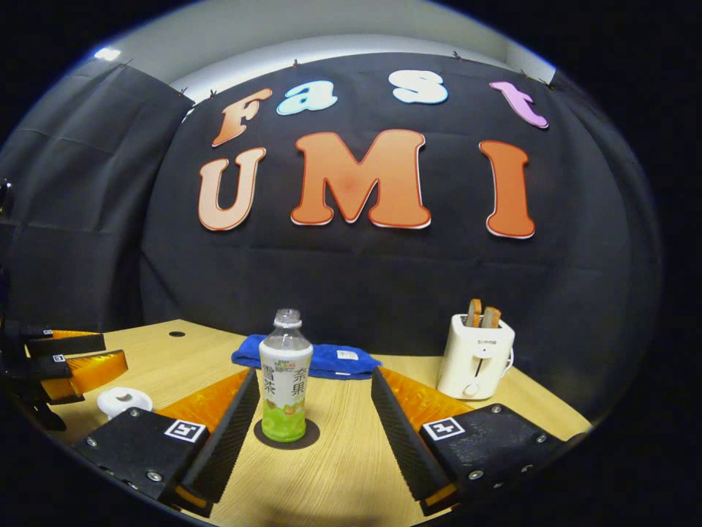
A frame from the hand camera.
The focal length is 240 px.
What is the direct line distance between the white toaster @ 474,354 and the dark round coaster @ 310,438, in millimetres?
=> ~274 mm
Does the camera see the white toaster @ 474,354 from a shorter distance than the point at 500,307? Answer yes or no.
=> yes
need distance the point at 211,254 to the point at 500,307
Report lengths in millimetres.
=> ~824 mm
